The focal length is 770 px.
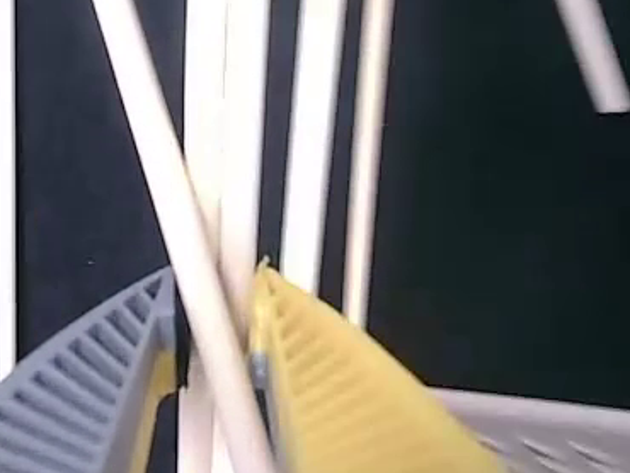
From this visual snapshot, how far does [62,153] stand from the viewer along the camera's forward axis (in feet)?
0.817

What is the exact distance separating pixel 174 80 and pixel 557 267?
0.143m

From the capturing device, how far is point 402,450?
97mm

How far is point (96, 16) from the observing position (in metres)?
0.242

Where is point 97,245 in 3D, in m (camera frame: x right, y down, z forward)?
(-0.073, 0.003, 0.255)

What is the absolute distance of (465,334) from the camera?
271mm

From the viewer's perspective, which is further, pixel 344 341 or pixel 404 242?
pixel 404 242

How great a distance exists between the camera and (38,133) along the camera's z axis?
247 millimetres

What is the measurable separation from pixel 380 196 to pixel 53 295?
115mm

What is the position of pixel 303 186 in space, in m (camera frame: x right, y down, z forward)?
(-0.004, -0.017, 0.258)

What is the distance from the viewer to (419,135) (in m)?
0.259

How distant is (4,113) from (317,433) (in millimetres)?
188

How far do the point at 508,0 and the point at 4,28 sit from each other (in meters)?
0.165

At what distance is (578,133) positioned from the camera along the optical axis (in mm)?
263

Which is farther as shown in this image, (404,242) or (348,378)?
(404,242)

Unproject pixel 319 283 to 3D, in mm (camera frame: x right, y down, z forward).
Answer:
(1, 16, 263)

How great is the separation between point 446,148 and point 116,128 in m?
0.110

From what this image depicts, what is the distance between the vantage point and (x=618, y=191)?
0.268m

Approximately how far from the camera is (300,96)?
0.829ft
